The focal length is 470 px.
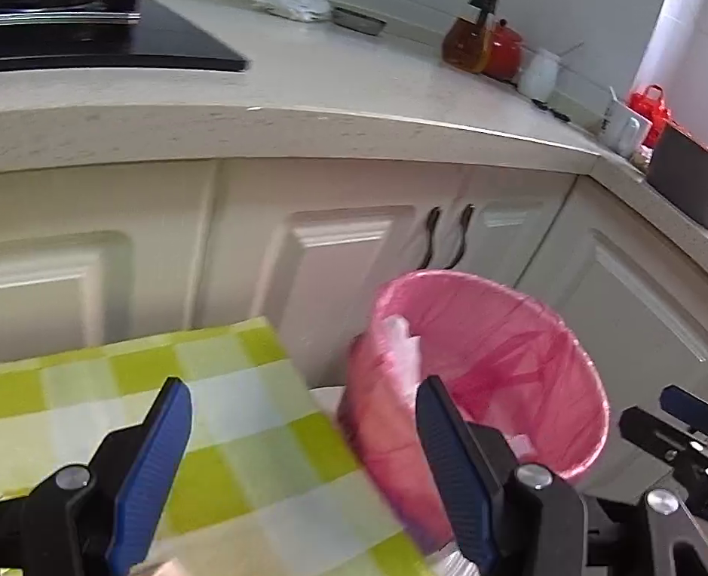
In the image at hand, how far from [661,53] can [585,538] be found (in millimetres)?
1078

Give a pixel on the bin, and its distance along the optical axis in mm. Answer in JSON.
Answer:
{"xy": [533, 380], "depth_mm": 466}

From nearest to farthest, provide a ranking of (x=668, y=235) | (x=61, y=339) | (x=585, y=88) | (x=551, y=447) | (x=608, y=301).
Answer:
(x=61, y=339) → (x=551, y=447) → (x=668, y=235) → (x=608, y=301) → (x=585, y=88)

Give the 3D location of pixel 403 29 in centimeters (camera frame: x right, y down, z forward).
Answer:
(12.9, -59.8, 96.3)

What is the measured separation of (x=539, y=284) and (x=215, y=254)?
60.3 centimetres

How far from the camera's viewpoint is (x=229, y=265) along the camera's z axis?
390 millimetres

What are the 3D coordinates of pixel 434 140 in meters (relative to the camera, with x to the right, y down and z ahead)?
(0.072, -0.126, 0.385)

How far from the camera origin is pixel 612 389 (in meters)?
0.682

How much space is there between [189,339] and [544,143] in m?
0.445

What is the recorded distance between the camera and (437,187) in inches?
19.22

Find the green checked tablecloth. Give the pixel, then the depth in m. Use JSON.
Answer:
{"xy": [246, 500], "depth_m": 0.280}

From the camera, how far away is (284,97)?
296mm

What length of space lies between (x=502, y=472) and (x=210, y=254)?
1.066 feet

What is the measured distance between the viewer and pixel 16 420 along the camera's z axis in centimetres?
25.0

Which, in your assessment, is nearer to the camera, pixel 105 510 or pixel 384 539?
pixel 105 510

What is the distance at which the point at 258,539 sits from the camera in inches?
10.33

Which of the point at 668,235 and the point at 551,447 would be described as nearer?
the point at 551,447

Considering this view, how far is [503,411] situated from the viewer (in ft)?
1.638

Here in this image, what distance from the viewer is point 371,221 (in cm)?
47.2
